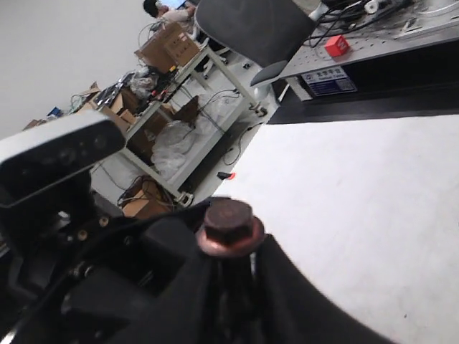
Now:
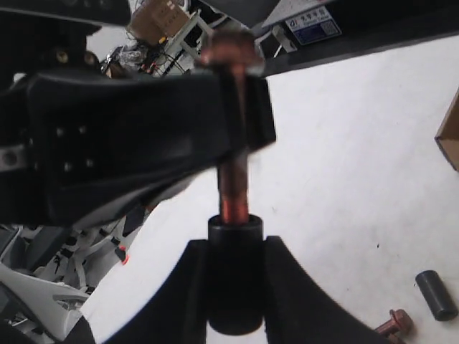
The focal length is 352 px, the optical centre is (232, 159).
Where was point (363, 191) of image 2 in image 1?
[389, 258]
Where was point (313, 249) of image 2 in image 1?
hidden
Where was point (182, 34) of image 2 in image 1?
[192, 64]
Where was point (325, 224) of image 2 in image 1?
[352, 288]
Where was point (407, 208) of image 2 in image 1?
[432, 281]
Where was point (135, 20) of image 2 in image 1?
[148, 48]
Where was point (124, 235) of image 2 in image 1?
hidden
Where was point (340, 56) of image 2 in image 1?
[357, 114]
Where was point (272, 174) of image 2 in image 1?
[295, 228]
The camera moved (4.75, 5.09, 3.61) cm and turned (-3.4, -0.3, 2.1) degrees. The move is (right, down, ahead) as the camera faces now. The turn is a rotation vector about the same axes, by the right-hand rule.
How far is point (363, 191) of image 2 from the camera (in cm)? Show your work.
In image 1: (389, 258)
Lens distortion: small
Corrected for the turn = (389, 258) rotated by (3.4, 0.3, -2.1) degrees = (392, 230)
Shift in y = 230 - 191 = 39 px
Pixels from centre = 230 - 159 = 71 px
Depth = (focal length × move down - pixels from centre × move ahead) / shift = (352 × 5.09 - 71 × 3.61) / 39 = (1791.68 - 256.31) / 39 = 1535.37 / 39 = 39.4 cm
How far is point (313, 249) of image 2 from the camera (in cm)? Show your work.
In image 1: hidden, so can't triangulate
Estimated depth ≈ 39.4 cm
